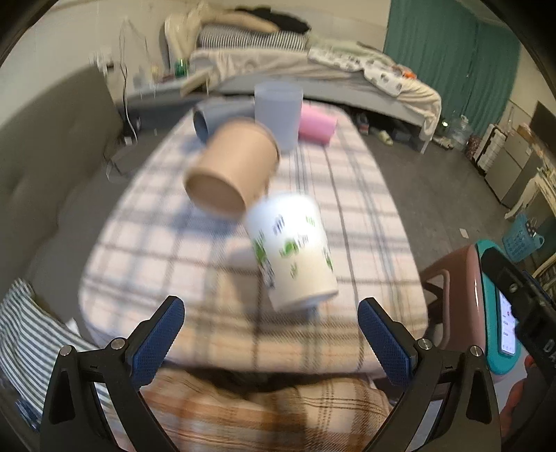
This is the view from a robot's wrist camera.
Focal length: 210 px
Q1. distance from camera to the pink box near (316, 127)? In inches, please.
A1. About 13 in.

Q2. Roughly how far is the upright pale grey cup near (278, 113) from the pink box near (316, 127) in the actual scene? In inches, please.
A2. About 4 in.

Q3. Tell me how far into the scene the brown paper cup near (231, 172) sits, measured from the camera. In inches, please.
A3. About 7 in.

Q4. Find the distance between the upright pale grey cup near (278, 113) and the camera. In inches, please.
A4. About 10 in.

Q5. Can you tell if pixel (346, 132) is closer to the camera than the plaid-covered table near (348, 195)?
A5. No.

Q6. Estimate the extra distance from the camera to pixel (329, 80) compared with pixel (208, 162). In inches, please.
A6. About 38 in.

